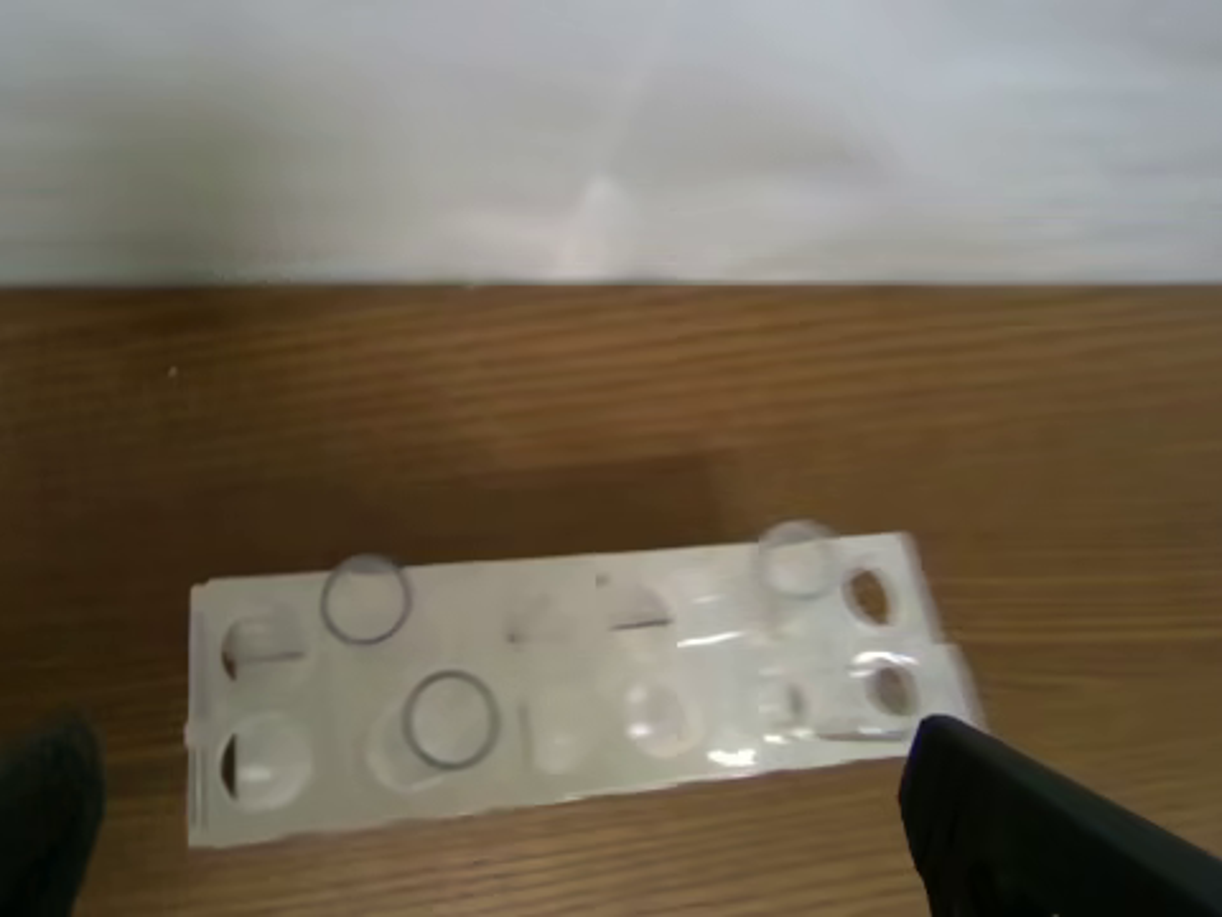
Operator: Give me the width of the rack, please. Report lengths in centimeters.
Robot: approximately 5.3 centimetres
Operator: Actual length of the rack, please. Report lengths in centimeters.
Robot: approximately 18.3 centimetres
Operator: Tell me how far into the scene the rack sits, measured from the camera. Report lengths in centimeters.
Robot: approximately 19.0 centimetres
